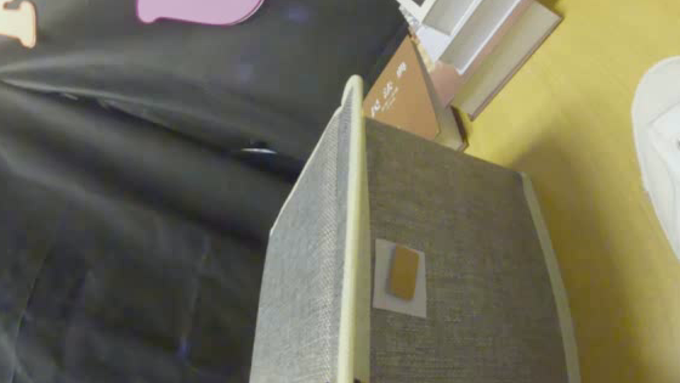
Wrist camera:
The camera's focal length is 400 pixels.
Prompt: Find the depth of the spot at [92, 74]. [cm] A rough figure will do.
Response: 96 cm

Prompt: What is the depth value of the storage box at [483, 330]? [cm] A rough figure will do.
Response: 19 cm

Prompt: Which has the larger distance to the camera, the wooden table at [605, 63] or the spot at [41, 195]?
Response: the spot at [41, 195]

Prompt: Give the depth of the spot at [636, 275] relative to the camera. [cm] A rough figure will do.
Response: 20 cm

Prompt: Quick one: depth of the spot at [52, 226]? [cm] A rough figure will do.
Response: 82 cm

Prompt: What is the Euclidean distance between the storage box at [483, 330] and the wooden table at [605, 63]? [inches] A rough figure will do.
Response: 10 in

